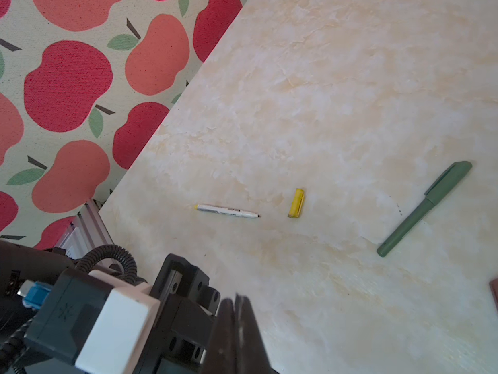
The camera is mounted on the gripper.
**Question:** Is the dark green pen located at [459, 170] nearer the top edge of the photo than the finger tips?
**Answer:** yes

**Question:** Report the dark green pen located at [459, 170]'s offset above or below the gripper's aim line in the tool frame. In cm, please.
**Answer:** down by 6

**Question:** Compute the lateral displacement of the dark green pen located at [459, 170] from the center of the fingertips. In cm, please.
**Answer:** right by 26

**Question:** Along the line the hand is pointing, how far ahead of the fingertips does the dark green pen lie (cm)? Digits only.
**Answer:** 21

